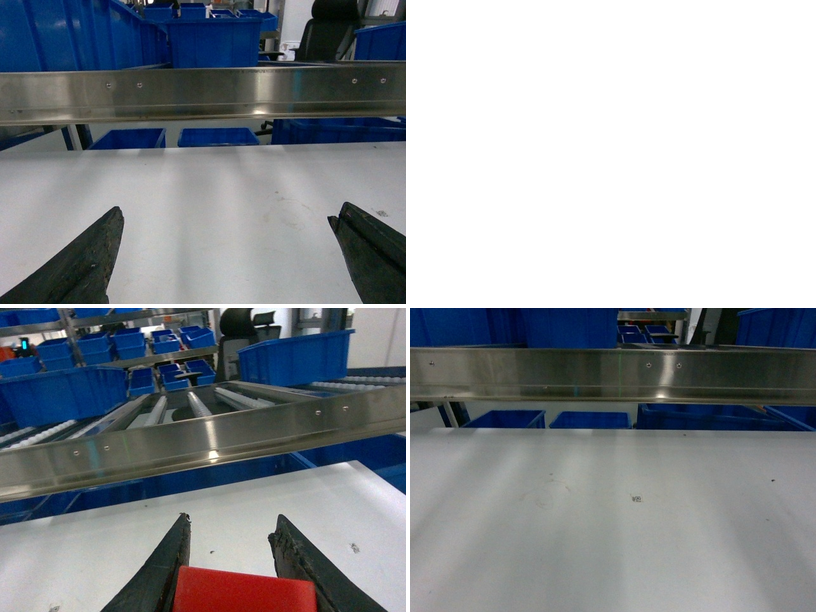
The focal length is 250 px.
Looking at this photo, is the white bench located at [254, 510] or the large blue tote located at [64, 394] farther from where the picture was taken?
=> the large blue tote
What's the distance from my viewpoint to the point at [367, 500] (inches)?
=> 19.3 inches
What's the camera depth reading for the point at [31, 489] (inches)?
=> 19.1 inches
